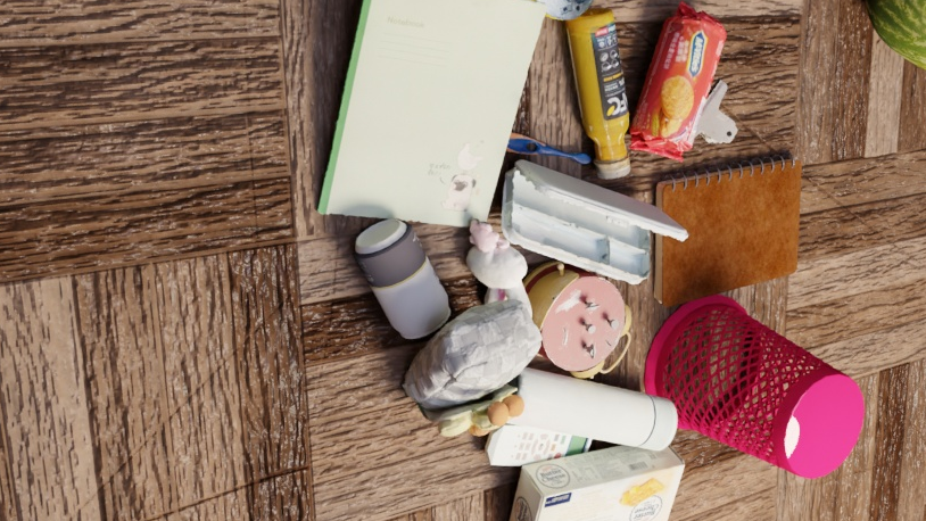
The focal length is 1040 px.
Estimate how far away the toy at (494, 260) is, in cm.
112.3
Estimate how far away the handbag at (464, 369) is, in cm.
107.8
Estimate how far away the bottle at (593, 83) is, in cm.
116.0
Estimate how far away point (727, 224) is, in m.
1.315
